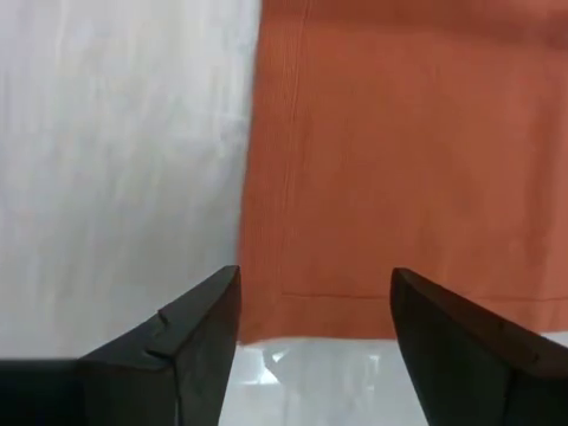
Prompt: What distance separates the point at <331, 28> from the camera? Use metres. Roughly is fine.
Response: Roughly 0.13 m

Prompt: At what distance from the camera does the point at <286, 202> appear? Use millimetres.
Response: Roughly 135 mm

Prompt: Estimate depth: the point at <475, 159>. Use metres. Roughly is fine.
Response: Roughly 0.15 m

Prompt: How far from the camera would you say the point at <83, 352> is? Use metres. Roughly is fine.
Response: Roughly 0.13 m

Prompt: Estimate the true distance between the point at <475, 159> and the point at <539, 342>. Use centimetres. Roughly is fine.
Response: Roughly 10 cm

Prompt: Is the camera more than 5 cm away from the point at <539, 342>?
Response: Yes

